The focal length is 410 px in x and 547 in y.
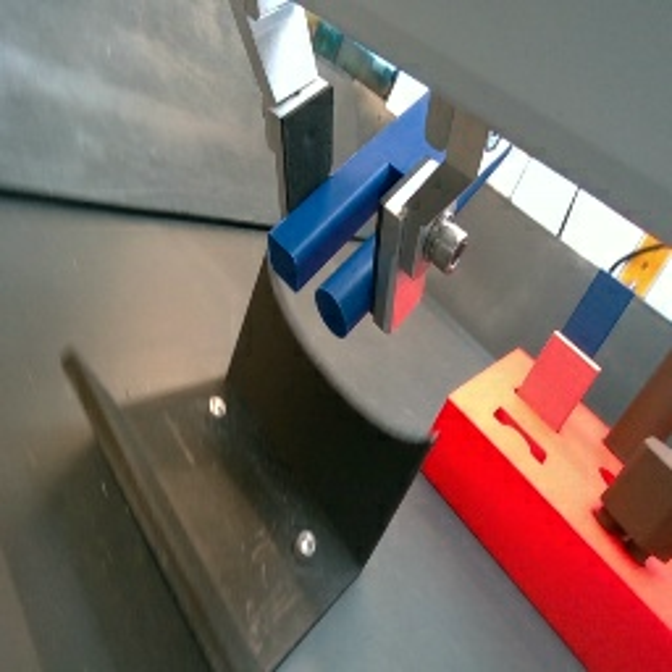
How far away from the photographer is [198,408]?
0.744 feet

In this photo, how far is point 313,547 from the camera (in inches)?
7.67

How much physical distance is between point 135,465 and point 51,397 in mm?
81

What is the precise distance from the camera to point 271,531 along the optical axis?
0.196 metres

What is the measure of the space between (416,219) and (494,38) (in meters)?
0.042

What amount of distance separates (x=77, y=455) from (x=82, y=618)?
0.058 m

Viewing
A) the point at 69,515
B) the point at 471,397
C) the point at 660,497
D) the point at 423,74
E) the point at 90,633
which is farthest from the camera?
the point at 471,397

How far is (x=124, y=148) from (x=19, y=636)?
0.298m

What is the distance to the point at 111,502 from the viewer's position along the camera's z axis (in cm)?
17.6

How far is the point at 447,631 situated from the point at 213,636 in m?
0.145

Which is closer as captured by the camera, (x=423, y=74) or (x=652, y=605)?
(x=423, y=74)

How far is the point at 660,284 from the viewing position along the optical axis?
1.746 feet

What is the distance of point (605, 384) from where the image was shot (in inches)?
19.70

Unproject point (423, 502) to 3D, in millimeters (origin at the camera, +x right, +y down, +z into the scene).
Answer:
(66, 86, 281)

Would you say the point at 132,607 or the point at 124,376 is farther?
the point at 124,376

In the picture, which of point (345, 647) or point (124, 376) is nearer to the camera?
point (345, 647)

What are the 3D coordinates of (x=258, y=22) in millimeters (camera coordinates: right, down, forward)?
(-20, -67, 115)

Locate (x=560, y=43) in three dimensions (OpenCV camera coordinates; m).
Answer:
(0.034, -0.032, 0.060)

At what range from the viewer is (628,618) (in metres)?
0.234

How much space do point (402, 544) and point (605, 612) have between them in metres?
0.123

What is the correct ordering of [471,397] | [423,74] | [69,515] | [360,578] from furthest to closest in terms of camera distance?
1. [471,397]
2. [360,578]
3. [69,515]
4. [423,74]

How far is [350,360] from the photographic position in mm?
365

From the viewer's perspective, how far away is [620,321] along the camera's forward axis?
499 mm
